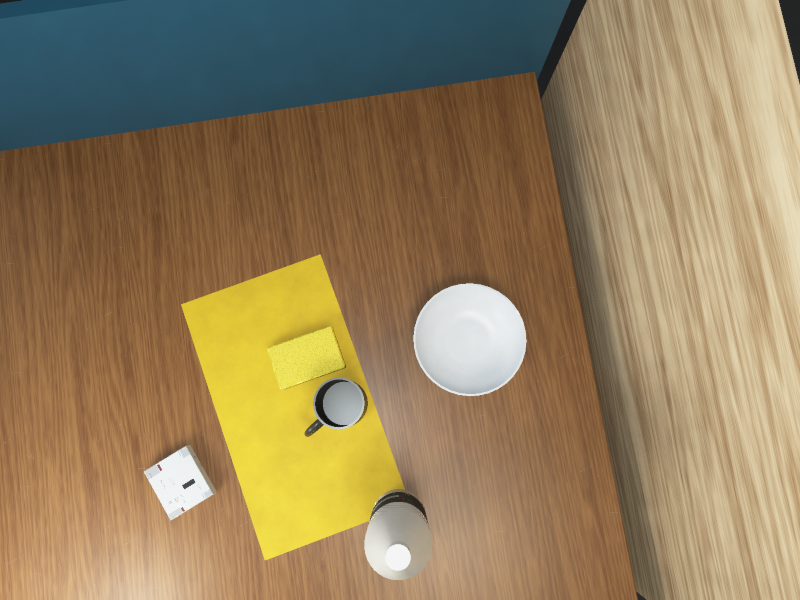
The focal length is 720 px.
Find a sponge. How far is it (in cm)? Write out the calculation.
Pixel: (306, 357)
Edges: (274, 369), (338, 346)
Size in pixels = sqrt((338 - 274)**2 + (369 - 346)**2) = 68 px
Physical size ~ 11.1 cm
Distance from the camera = focal length * physical size / size in pixels = 720 * 11.1 / 68 = 117.5 cm
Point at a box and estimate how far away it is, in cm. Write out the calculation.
Pixel: (180, 482)
Edges: (166, 458), (193, 505)
Size in pixels = sqrt((193 - 166)**2 + (505 - 458)**2) = 54 px
Physical size ~ 8.7 cm
Distance from the camera = focal length * physical size / size in pixels = 720 * 8.7 / 54 = 116.0 cm
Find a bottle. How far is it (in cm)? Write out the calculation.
Pixel: (398, 535)
Edges: (366, 534), (430, 534)
Size in pixels = 430 - 366 = 64 px
Physical size ~ 8.2 cm
Distance from the camera = focal length * physical size / size in pixels = 720 * 8.2 / 64 = 92.2 cm
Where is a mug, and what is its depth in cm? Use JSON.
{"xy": [338, 405], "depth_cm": 118.3}
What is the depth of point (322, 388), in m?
1.103
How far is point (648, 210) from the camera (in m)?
0.981
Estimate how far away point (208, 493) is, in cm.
114.2
